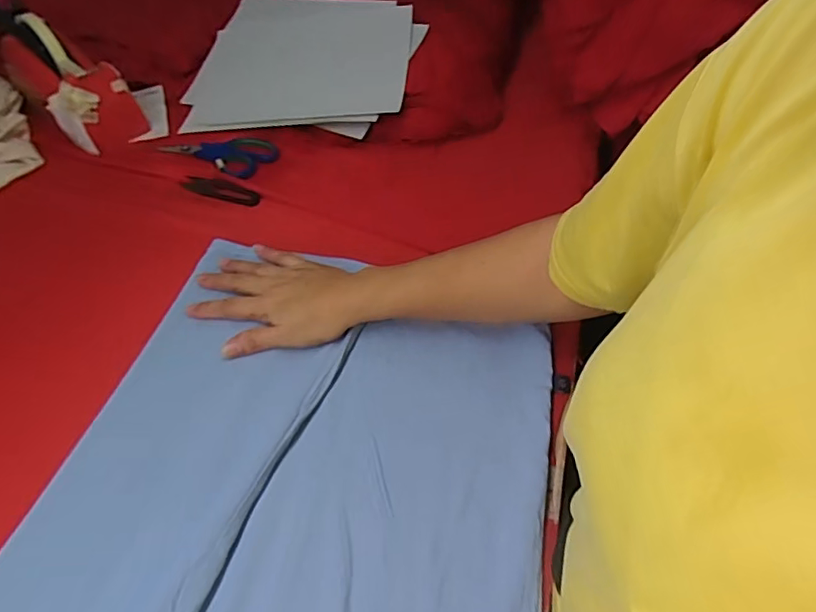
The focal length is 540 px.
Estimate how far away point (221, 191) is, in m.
0.621
